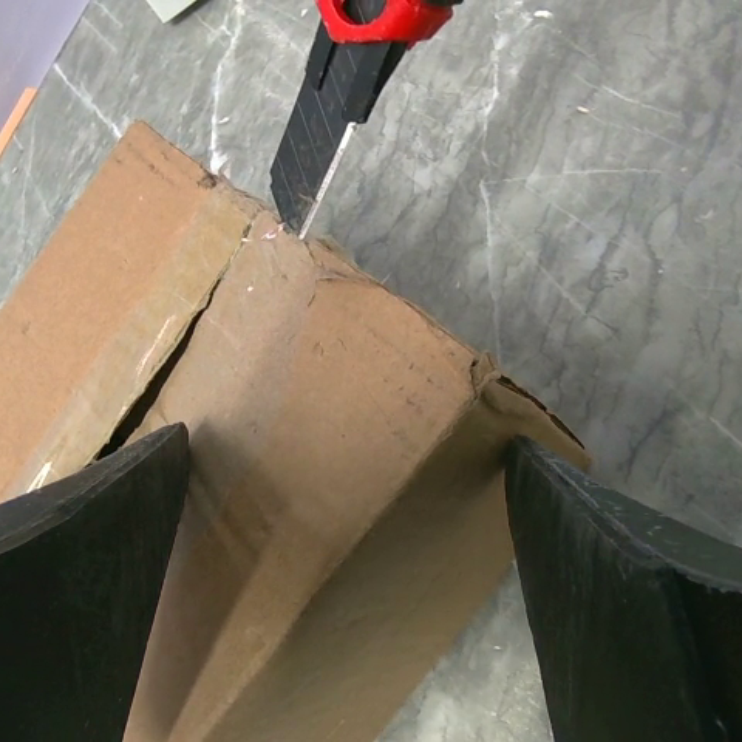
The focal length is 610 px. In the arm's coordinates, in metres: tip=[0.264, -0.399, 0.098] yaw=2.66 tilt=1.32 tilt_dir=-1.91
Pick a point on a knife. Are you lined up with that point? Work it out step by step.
Knife: at (368, 62)
Going straight down, the gripper lands at: (344, 446)
Offset right in the image ≈ 0.024 m
Offset up in the image ≈ 0.081 m
Image right, in the arm's axes = (cos(yaw), sin(yaw)) = (cos(2.66), sin(2.66)) = (-0.886, 0.463)
Image up, in the arm's axes = (-sin(yaw), cos(yaw)) = (-0.463, -0.886)
Move = offset right × image right + offset up × image up = 0.024 × (-0.886, 0.463) + 0.081 × (-0.463, -0.886) = (-0.059, -0.061) m
New position = tip + move = (0.264, -0.399) + (-0.059, -0.061) = (0.205, -0.460) m
Length of the move = √((-0.059)² + (-0.061)²) = 0.085 m
Lined up (within 0.02 m)? 0.085 ≥ 0.02, so no
